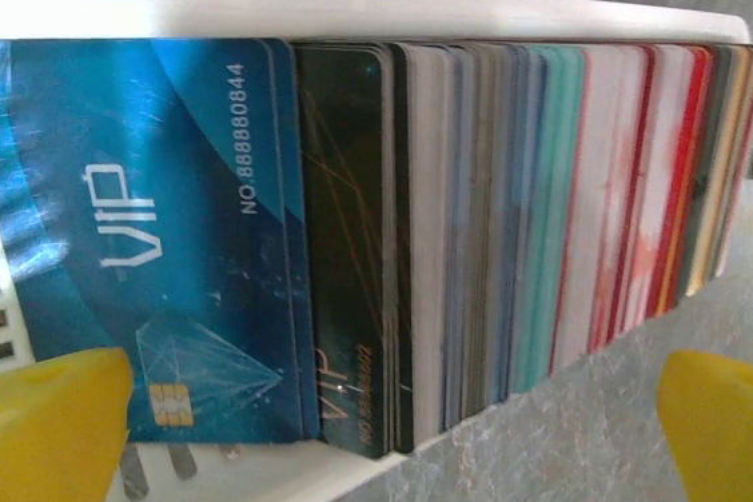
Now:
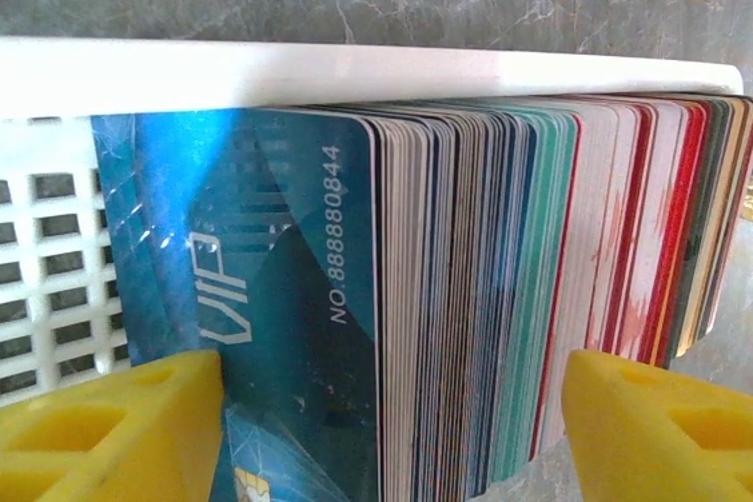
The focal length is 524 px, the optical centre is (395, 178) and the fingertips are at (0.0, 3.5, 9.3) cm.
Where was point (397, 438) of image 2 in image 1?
[428, 339]
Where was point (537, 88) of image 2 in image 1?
[549, 30]
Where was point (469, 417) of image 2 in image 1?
[491, 325]
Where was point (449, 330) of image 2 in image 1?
[472, 241]
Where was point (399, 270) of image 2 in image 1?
[426, 180]
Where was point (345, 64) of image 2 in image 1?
out of view
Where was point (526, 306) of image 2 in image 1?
[542, 226]
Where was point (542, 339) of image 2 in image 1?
[558, 260]
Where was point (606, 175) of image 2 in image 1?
[615, 109]
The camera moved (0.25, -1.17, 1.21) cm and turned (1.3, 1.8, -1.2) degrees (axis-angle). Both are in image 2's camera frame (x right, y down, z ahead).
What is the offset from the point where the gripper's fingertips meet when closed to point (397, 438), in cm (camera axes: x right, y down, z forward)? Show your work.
Same point in image 1: (428, 339)
Lens distortion: small
Corrected for the turn = (428, 339) rotated by (-1.3, -1.8, 1.2) degrees = (408, 352)
Disparity in y = 352 - 438 = -86 px
Pixels from centre = 352 - 178 = 174 px
Depth = (focal length * move down - pixels from centre * move ahead) / disparity = (524 * (-1.17) - 174 * 1.21) / (-86) = (-613.08 - 210.54) / (-86) = -823.62 / (-86) = 9.6 cm
Right of the camera = (x - centre x) * depth / focal length = (397 - 395) * 9.6 / 524 = 0.0 cm
Down from the camera = (y - centre y) * depth / focal length = (438 - 178) * 9.6 / 524 = 4.8 cm
From the fingertips = (right, down, depth) - fingertips = (0.0, 4.8, 9.6) - (0.0, 3.5, 9.3) = (0.0, 1.3, 0.3) cm
Between the fingers? maybe
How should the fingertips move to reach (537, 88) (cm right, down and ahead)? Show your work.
Same point in image 1: (549, 30)
Lens distortion: small
Corrected for the turn = (549, 30) rotated by (-1.3, -1.8, 1.2) degrees = (533, 47)
Disparity in y = 47 - 88 = -41 px
Pixels from centre = 47 - 178 = -131 px
Depth = (focal length * move down - pixels from centre * move ahead) / disparity = (524 * (-1.17) - (-131) * 1.21) / (-41) = (-613.08 - (-158.51)) / (-41) = -454.57 / (-41) = 11.1 cm
Right of the camera = (x - centre x) * depth / focal length = (537 - 395) * 11.1 / 524 = 3.0 cm
Down from the camera = (y - centre y) * depth / focal length = (88 - 178) * 11.1 / 524 = -1.9 cm
From the fingertips = (right, down, depth) - fingertips = (3.0, -1.9, 11.1) - (0.0, 3.5, 9.3) = (3.0, -5.4, 1.8) cm
Between the fingers? no
